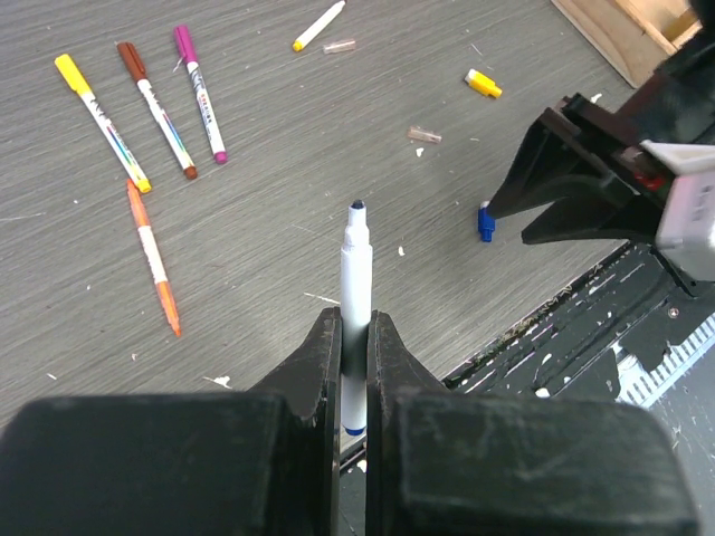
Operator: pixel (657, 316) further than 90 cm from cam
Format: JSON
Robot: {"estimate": false}
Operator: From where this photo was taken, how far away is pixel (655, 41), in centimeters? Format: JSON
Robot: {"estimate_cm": 47}
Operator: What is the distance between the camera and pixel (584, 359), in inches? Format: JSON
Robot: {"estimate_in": 16}
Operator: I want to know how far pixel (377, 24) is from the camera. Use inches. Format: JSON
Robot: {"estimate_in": 18}
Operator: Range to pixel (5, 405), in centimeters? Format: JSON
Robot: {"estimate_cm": 31}
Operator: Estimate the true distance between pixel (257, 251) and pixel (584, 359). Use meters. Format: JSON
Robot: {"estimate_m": 0.32}
